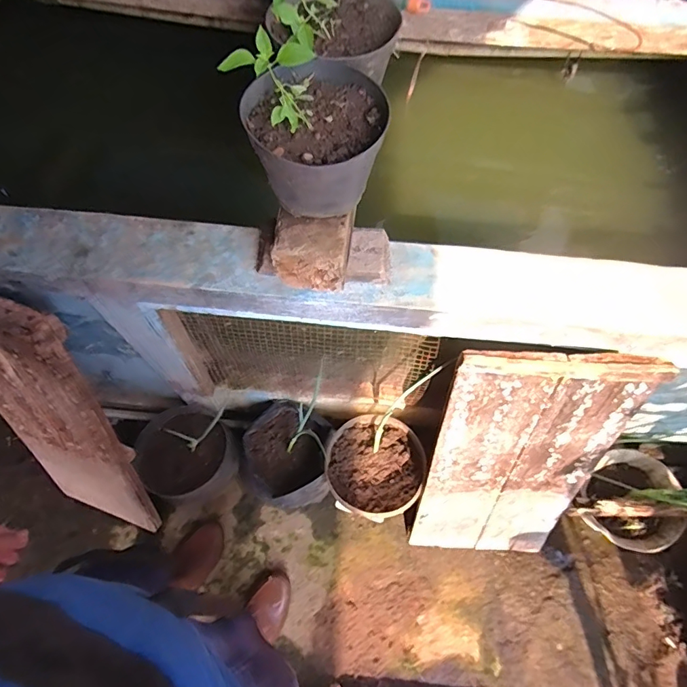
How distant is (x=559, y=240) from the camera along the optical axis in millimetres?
1306

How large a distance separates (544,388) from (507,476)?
1.021ft

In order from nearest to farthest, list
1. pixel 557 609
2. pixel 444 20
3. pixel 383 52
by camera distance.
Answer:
pixel 383 52
pixel 444 20
pixel 557 609

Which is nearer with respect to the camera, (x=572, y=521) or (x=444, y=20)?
(x=444, y=20)

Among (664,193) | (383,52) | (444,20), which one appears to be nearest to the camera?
(383,52)

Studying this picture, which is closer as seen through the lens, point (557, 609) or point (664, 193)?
point (664, 193)

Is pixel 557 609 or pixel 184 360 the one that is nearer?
pixel 184 360

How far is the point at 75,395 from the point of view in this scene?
86.3 cm

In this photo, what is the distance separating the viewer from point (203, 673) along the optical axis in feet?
1.249

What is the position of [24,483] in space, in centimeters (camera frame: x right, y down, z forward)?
(-96.5, 42.3, 138.5)

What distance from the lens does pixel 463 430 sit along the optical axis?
88.4cm

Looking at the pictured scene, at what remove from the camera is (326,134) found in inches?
20.50

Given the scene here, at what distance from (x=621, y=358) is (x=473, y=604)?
817 mm

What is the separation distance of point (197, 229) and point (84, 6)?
1014 mm

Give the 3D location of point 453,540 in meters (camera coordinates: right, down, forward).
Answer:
(0.300, 0.536, 1.242)

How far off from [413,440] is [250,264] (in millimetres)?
691

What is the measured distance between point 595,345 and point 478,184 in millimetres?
759

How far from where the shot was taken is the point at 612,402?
821mm

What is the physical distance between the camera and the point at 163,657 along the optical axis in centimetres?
33.7

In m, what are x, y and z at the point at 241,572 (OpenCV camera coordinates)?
(-0.278, 0.623, 1.242)

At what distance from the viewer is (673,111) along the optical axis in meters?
1.124

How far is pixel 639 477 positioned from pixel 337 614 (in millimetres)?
881

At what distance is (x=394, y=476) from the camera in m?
1.155
